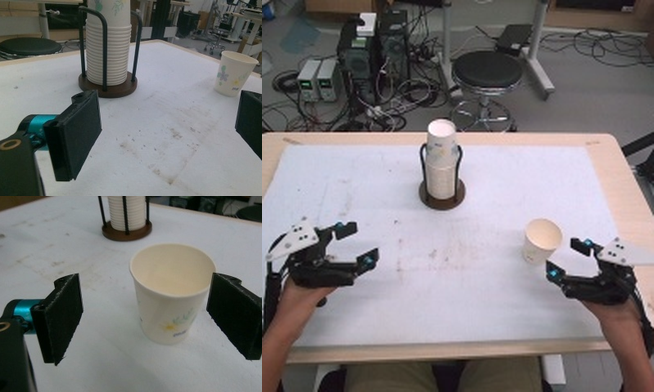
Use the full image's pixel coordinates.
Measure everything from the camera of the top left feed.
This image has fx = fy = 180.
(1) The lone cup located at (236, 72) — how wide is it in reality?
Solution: 5.7 centimetres
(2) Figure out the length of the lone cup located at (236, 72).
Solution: 9.8 centimetres
